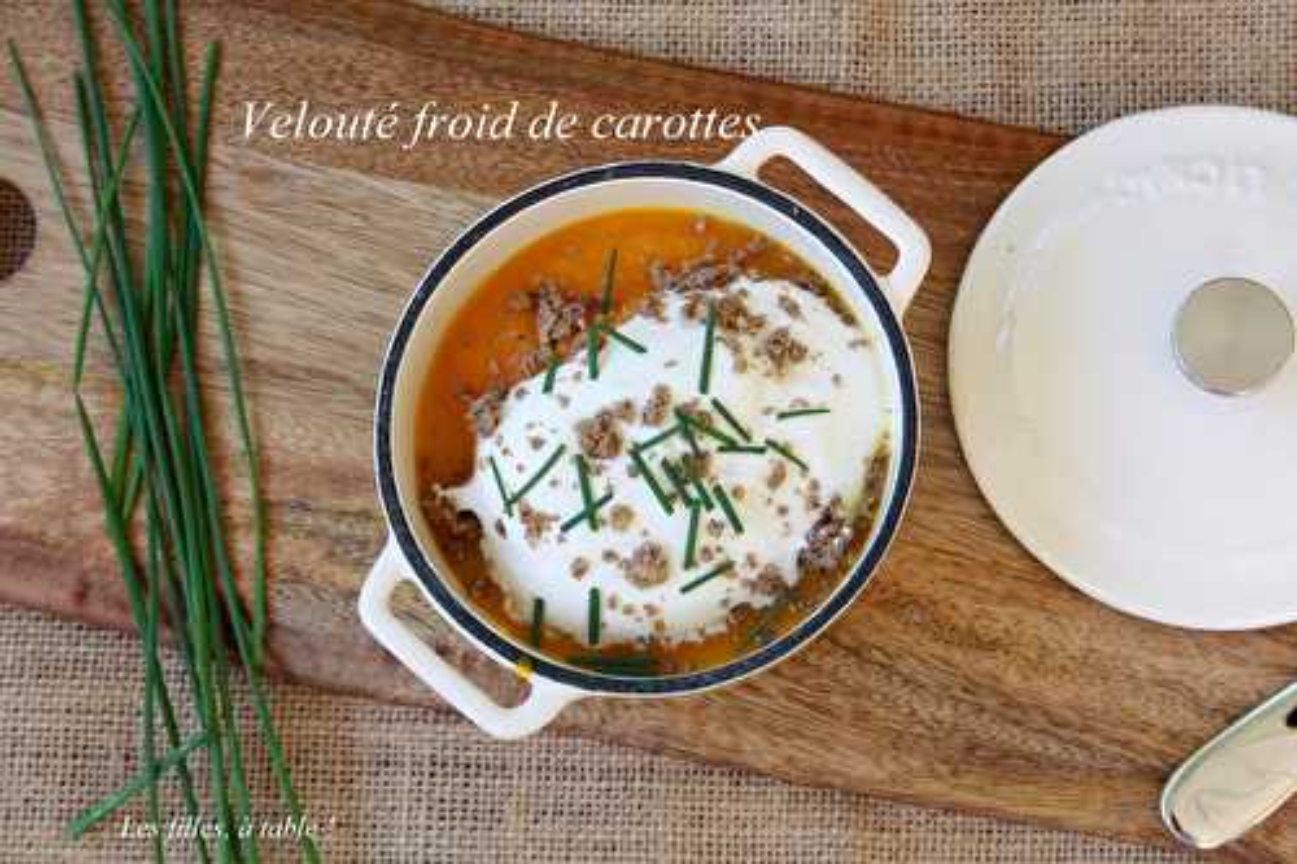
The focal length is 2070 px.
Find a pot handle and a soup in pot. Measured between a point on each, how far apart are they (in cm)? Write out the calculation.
Pot handle: pixel (442, 668), depth ≈ 38.6 cm
Soup in pot: pixel (654, 444), depth ≈ 38.1 cm
Gap across the image ≈ 5.7 cm
Depth gap = 38.6 − 38.1 = 0.5 cm
Straight-line distance = √(gap across the image² + depth gap²) = √(5.7² + 0.5²) = 5.7 cm
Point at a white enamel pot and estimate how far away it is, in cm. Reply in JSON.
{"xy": [512, 237], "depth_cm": 39.7}
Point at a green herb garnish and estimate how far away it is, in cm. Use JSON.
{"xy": [172, 421], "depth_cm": 41.9}
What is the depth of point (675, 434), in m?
0.38
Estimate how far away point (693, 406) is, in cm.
38.3
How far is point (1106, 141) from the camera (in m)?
0.42
